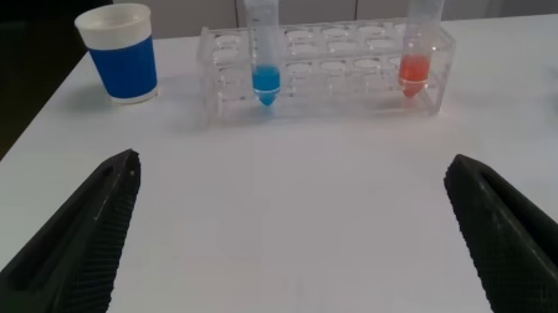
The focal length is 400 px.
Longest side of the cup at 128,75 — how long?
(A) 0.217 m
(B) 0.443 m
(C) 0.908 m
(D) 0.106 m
(D)
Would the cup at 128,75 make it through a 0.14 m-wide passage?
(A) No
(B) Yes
(B)
